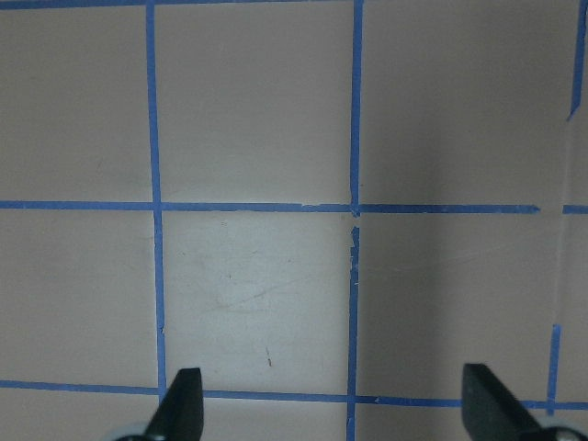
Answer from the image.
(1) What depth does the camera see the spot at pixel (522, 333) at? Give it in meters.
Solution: 0.503m
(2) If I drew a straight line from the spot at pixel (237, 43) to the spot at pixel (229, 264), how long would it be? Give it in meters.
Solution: 0.257m
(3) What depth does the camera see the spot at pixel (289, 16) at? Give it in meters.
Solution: 0.479m
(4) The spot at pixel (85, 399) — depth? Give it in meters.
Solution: 0.550m
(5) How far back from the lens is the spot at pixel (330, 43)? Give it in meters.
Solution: 0.480m
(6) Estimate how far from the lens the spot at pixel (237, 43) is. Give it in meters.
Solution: 0.487m
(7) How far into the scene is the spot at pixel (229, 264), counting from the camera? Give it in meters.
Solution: 0.518m
